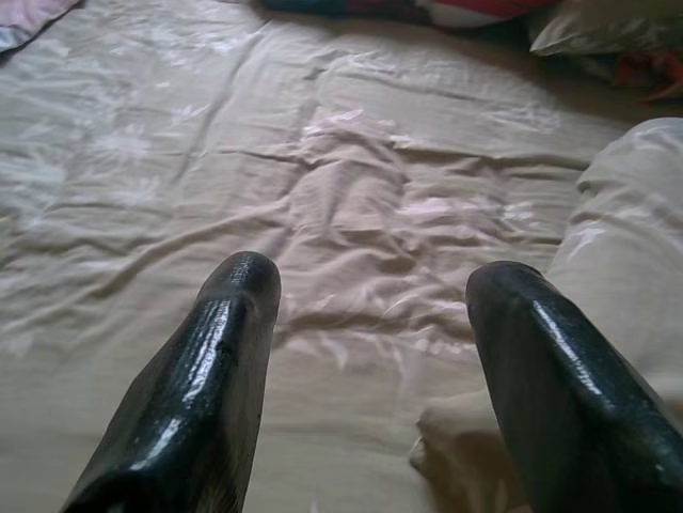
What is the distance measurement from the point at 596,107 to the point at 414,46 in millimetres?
368

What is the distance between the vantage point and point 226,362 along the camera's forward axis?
0.205ft

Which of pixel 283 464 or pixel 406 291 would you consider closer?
pixel 283 464

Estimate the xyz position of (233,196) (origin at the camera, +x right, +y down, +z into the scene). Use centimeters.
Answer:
(-13.5, -7.7, 53.3)

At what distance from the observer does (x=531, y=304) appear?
0.246ft

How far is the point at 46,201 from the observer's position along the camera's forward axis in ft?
1.602

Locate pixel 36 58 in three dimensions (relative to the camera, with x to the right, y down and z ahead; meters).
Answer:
(-0.493, -0.324, 0.689)

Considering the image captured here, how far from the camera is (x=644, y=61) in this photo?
0.807m

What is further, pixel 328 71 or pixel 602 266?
pixel 328 71

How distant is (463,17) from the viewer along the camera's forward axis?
0.871 m

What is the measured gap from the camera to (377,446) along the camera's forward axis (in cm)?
34.9

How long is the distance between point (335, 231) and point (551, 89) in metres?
0.587

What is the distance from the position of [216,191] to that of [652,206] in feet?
1.609

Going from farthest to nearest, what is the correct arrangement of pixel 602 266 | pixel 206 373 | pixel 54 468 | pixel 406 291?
pixel 406 291 → pixel 602 266 → pixel 54 468 → pixel 206 373

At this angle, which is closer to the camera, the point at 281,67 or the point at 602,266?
the point at 602,266

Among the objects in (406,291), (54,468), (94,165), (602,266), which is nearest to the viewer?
(54,468)

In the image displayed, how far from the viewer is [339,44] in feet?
2.767

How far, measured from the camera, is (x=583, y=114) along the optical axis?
2.524 ft

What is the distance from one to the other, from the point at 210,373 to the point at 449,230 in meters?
0.500

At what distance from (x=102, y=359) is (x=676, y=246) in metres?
0.534

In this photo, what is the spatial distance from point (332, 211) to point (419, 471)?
30.9cm

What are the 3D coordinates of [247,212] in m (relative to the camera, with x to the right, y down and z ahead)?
(-0.114, -0.055, 0.516)

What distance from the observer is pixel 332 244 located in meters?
0.496
